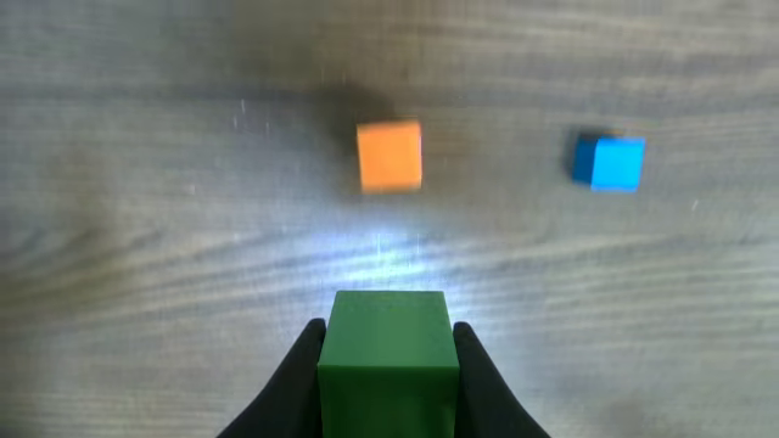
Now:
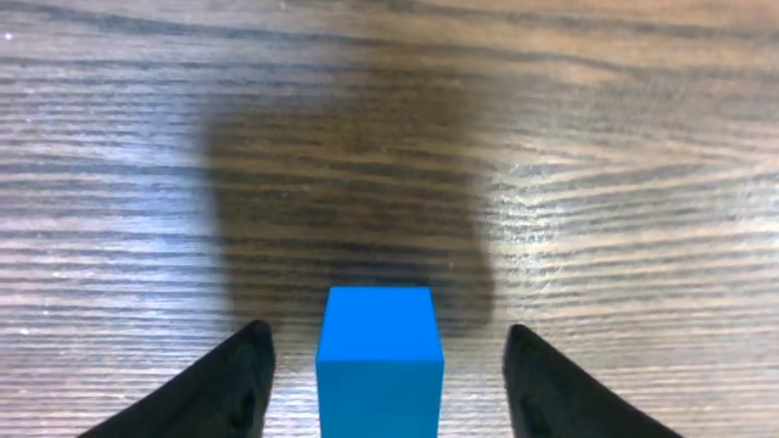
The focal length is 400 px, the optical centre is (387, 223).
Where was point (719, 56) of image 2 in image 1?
[732, 47]
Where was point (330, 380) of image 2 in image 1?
moved
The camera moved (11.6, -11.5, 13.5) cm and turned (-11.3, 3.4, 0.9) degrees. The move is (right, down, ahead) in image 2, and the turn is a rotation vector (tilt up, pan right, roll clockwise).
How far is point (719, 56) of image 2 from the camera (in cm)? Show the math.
Match in image 1: (732, 47)
Lens distortion: small
With the camera's turn undone = (732, 47) rotated by (11.3, -3.4, -0.9) degrees = (725, -51)
Parallax in y = -51 - 56 = -107 px
Pixels from centre = -51 - 223 = -274 px
Depth = (focal length * move down - pixels from centre * move ahead) / parallax = (400 * (-11.5) - (-274) * 13.5) / (-107) = (-4600 - (-3699)) / (-107) = -901 / (-107) = 8.4 cm
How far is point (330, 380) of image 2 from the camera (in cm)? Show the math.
Match in image 1: it moved, so can't triangulate
Estimated depth: about 7.8 cm
